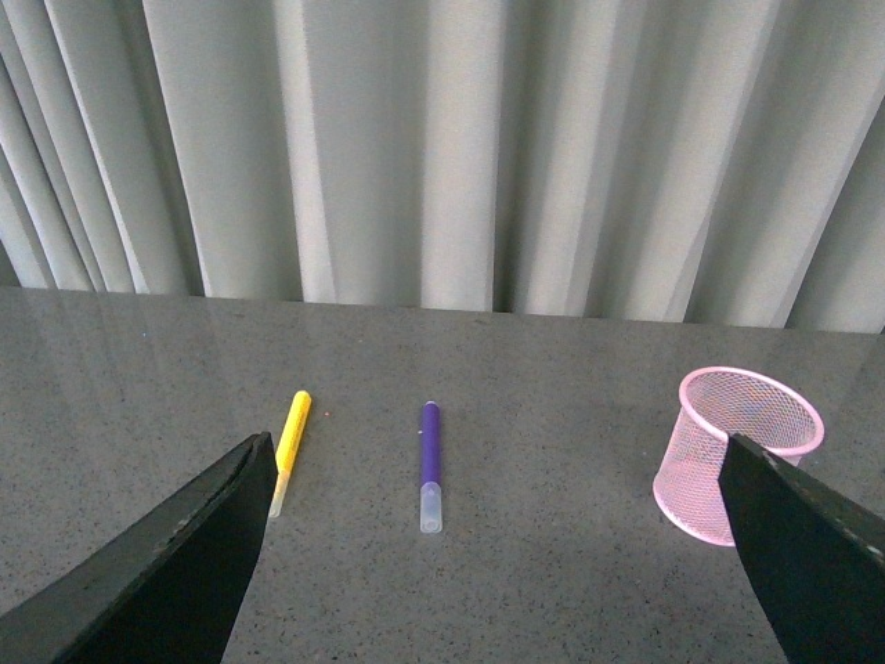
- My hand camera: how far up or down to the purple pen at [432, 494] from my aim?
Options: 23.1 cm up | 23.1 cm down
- 23.1 cm down
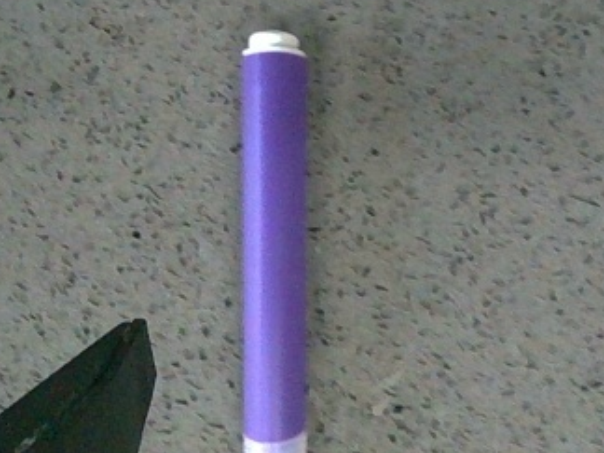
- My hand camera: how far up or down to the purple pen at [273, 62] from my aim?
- 0.9 cm up.
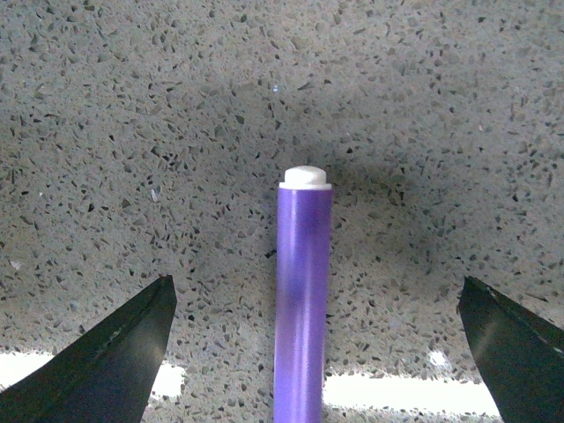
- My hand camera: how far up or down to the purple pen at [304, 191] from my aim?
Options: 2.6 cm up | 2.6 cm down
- 2.6 cm up
